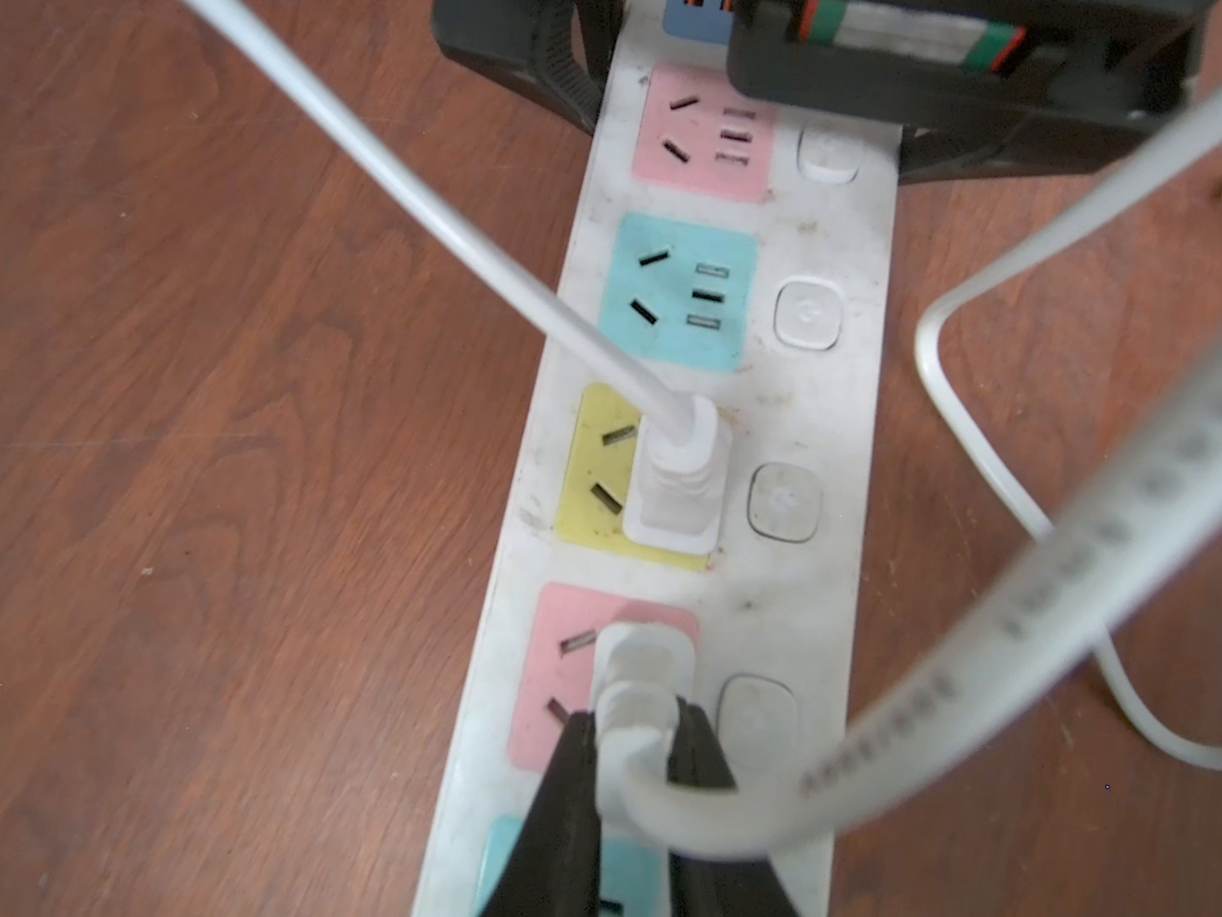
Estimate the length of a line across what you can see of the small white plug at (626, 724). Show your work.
Physical size ≈ 1.2 cm
Endpoints: (595, 722), (675, 728)
Apparent size = √((675 − 595)² + (728 − 722)²) = 80 px
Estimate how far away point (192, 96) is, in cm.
17.1
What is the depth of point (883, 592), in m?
0.14
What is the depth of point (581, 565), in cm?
11.0
